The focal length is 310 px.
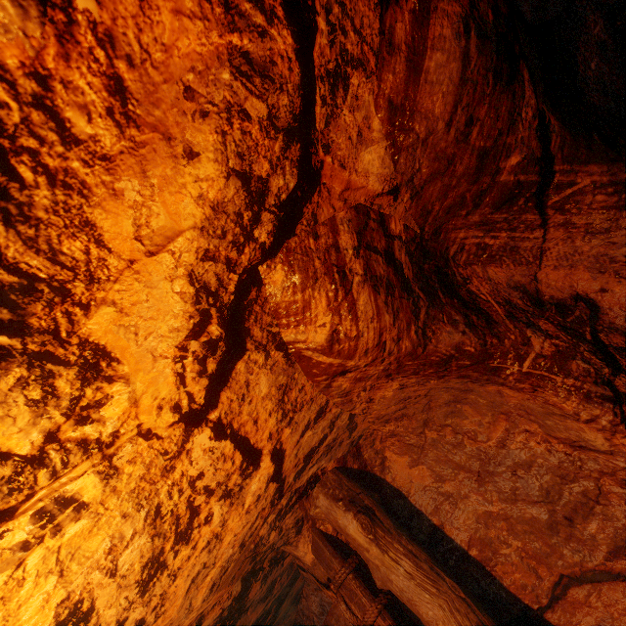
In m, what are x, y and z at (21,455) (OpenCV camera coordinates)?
(-0.90, 0.44, 0.96)

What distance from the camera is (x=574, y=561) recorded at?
193 centimetres

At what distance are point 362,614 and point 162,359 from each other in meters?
2.33

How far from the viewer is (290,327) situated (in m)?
1.45

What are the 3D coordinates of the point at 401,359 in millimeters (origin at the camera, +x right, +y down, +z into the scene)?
(505, 265, 1787)

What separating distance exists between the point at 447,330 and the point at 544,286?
769mm

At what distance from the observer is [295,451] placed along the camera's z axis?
2039 millimetres

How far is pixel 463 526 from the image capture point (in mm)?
2307

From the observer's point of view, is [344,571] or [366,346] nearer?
[366,346]

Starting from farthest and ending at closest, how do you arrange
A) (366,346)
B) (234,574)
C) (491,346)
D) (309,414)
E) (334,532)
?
(334,532), (234,574), (309,414), (491,346), (366,346)

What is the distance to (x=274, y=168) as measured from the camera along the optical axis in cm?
105

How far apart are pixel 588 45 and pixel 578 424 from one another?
2.18 m

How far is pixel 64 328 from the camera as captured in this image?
89 centimetres

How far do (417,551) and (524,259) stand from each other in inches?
78.6

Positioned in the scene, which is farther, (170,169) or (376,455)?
(376,455)

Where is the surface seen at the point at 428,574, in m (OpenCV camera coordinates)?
(0.72, 1.62, 1.94)

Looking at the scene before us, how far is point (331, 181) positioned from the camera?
1.25 m

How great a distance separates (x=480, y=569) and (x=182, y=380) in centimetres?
244

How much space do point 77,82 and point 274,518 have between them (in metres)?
2.50

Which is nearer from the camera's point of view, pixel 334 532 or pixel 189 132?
pixel 189 132

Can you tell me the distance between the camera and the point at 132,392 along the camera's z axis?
44.6 inches

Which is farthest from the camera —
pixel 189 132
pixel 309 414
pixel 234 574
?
pixel 234 574

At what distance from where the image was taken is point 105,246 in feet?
2.83
